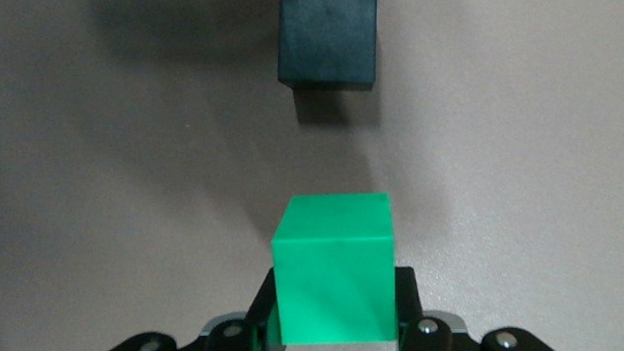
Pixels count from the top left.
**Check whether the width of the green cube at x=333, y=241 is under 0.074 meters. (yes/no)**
Yes

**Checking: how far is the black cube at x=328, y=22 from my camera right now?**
15.3 centimeters

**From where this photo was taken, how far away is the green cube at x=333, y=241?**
12.3 centimeters

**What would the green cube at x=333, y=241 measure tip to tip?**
4.9 centimeters

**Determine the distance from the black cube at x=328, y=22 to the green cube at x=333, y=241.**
7.4 centimeters

